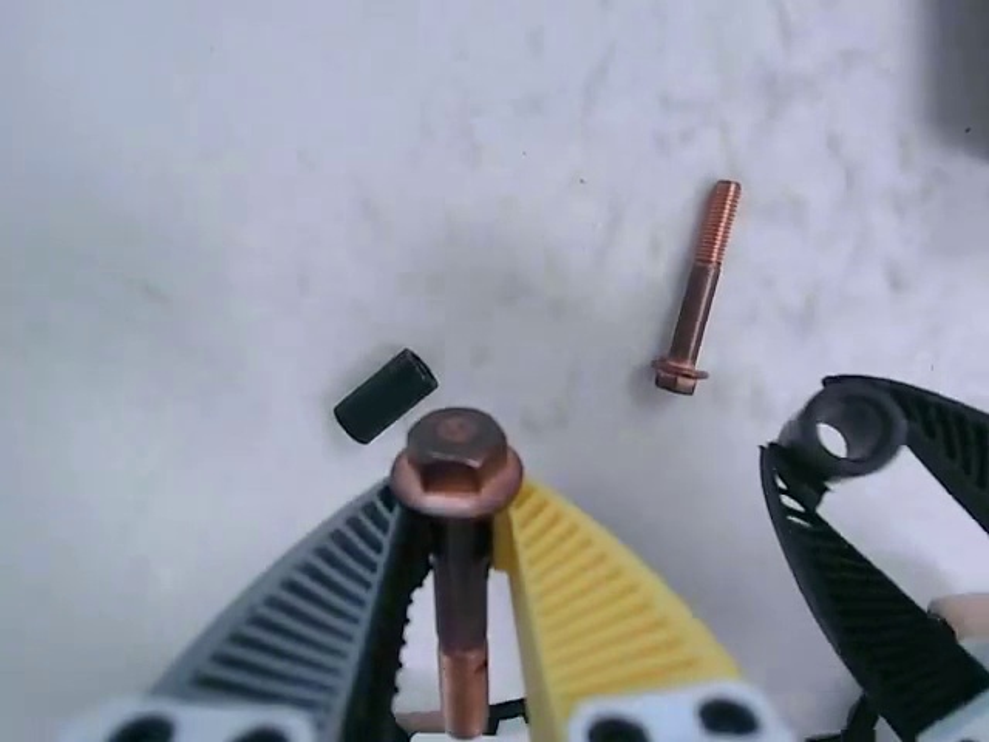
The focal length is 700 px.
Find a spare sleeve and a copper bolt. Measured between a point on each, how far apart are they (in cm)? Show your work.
Spare sleeve: pixel (385, 394), depth ≈ 24.4 cm
Copper bolt: pixel (455, 462), depth ≈ 11.6 cm
Offset across the image ≈ 3.3 cm
Depth offset = 24.4 - 11.6 = 12.8 cm
Total distance = sqrt(offset across the image^2 + depth offset^2) = sqrt(3.3^2 + 12.8^2) = 13.2 cm
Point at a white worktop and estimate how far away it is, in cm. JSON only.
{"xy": [234, 186], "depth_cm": 24.3}
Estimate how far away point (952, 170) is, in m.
0.251
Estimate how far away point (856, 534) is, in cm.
27.5
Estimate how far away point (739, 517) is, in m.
0.272
